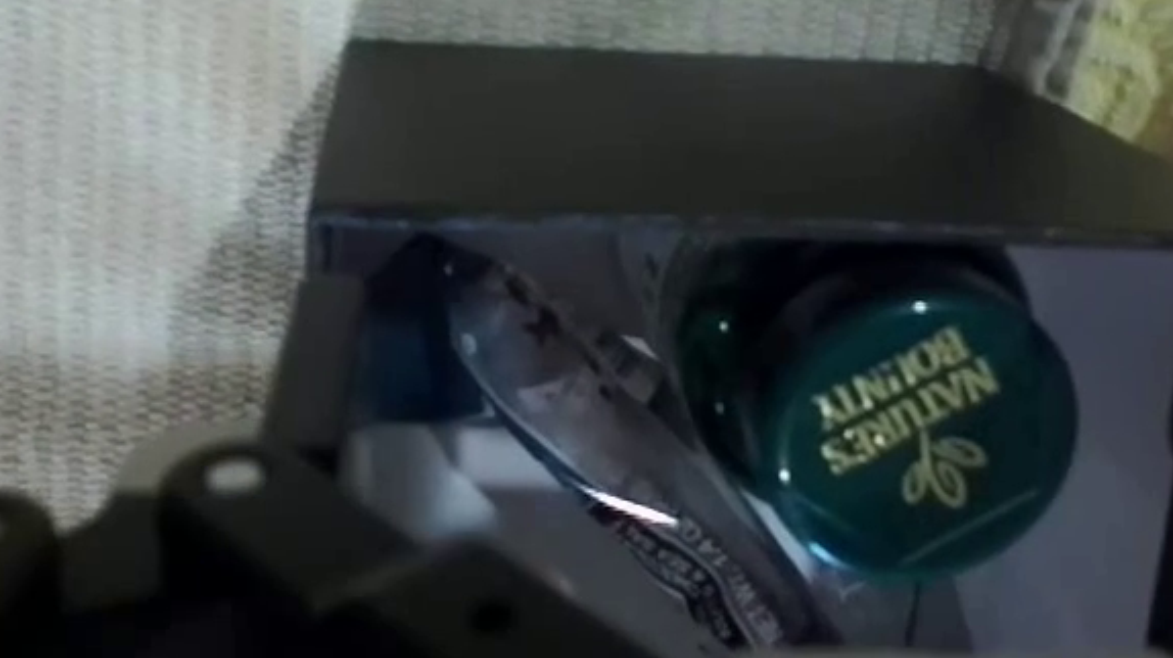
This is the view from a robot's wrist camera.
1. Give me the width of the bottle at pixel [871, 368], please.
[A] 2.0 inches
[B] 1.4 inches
[A]
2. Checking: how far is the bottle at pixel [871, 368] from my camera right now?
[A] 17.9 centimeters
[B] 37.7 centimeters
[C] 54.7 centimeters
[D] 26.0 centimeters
[A]
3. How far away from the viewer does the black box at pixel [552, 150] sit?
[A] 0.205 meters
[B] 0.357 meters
[A]
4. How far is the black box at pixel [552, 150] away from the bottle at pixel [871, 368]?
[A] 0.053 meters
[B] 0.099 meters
[A]
